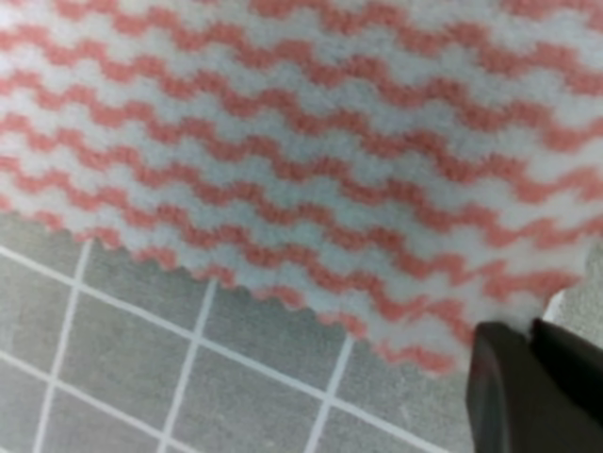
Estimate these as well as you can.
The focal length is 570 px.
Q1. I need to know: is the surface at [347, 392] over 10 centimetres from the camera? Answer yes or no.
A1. yes

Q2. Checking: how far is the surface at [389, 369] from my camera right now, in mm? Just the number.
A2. 174

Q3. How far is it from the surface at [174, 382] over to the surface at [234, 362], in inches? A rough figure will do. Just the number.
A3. 1

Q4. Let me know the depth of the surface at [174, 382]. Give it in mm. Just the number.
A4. 196

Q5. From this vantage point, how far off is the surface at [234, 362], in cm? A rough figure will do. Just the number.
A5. 19

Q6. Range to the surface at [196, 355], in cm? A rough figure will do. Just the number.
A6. 19

